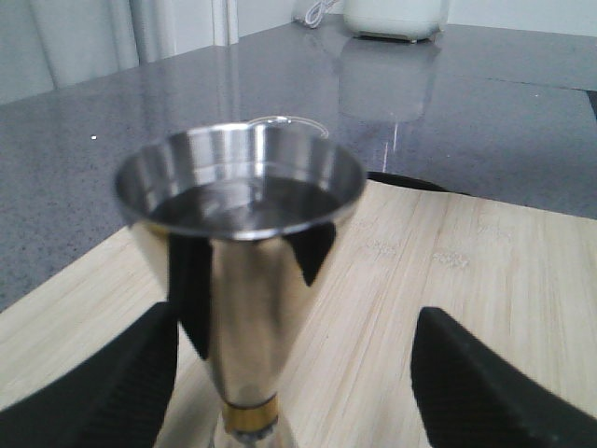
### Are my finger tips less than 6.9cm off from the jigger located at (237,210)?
Yes

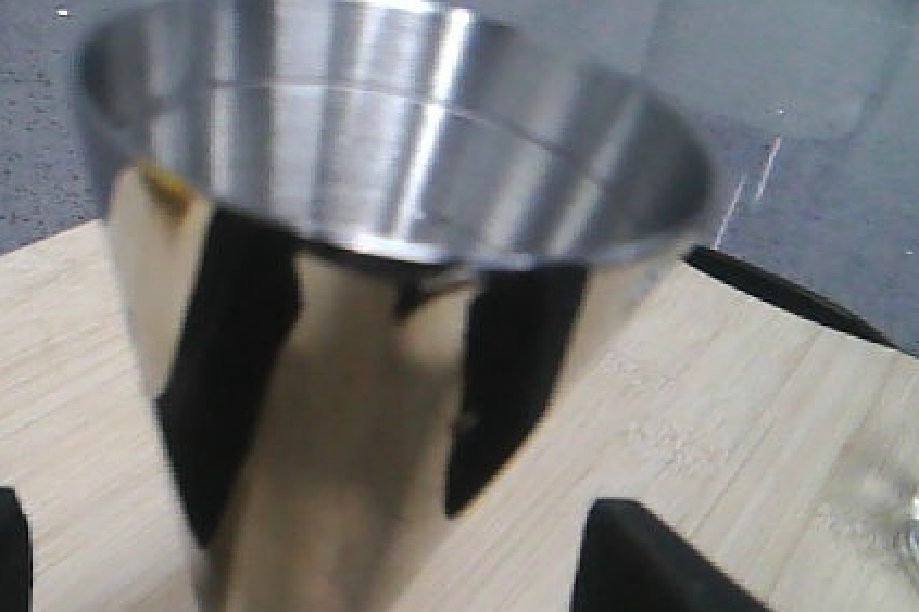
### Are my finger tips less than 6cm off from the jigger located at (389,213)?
Yes

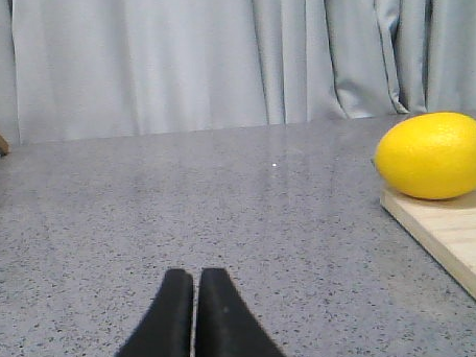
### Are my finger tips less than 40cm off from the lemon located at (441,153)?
Yes

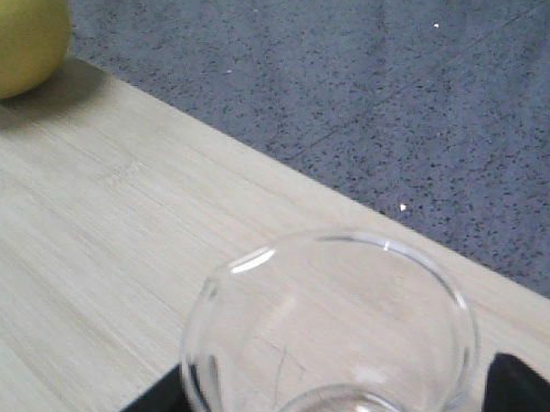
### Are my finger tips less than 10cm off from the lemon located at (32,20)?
No

